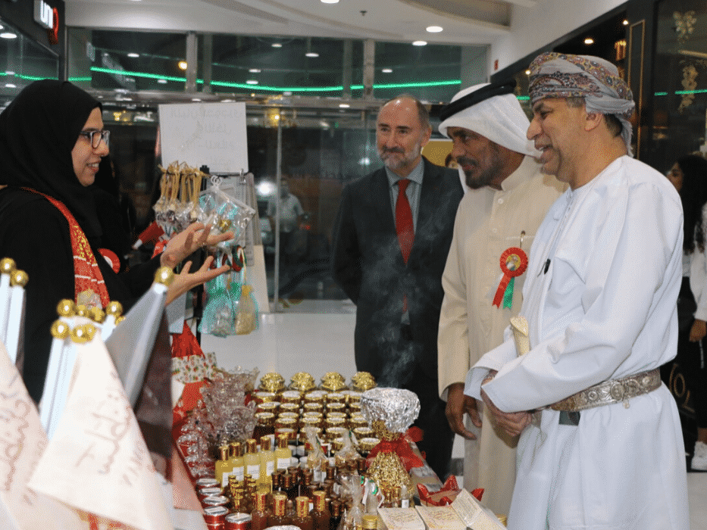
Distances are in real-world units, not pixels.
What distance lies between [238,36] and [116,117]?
6.54ft

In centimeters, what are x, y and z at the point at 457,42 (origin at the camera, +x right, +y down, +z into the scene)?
(147, -316, 1022)

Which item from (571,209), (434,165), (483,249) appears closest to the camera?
(571,209)

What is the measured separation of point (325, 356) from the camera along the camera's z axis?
7065 mm

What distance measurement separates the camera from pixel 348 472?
1.80m

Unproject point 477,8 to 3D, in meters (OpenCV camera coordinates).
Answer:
(1.61, -3.32, 9.32)

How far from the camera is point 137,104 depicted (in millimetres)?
9539

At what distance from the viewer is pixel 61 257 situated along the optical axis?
155cm

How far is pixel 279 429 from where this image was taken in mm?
2056

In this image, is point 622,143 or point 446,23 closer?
point 622,143

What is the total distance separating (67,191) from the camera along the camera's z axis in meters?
1.74

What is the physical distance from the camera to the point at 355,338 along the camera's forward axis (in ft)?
10.4

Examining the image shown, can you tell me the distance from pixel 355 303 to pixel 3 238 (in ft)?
6.20

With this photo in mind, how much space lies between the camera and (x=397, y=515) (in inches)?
62.6

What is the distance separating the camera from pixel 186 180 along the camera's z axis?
2530 mm

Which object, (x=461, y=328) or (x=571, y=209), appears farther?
(x=461, y=328)

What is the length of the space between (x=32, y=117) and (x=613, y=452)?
5.26 feet

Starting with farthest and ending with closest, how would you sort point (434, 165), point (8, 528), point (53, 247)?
point (434, 165)
point (53, 247)
point (8, 528)

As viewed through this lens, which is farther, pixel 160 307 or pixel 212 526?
pixel 212 526

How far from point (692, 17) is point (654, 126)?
2.81 ft

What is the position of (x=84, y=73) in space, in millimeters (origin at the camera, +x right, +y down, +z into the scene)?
(-3631, -2593, 9771)

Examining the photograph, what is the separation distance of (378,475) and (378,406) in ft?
0.56

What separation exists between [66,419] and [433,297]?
90.3 inches
